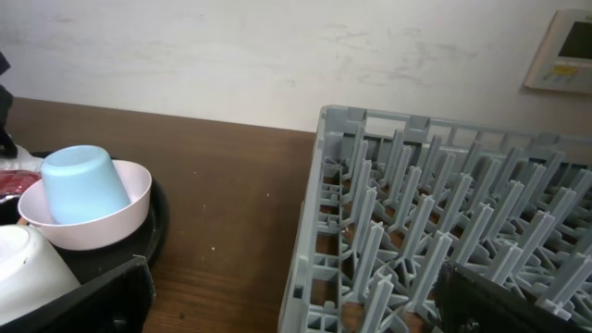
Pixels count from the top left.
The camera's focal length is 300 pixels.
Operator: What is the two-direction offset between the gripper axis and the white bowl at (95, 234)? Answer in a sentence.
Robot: The gripper should go 0.188 metres to the left and 0.105 metres down.
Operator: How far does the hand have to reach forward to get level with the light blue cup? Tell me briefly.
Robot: 0.173 metres or so.
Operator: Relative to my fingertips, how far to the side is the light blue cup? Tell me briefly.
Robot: 0.198 metres to the left.
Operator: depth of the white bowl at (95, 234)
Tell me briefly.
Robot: 0.281 metres or so.
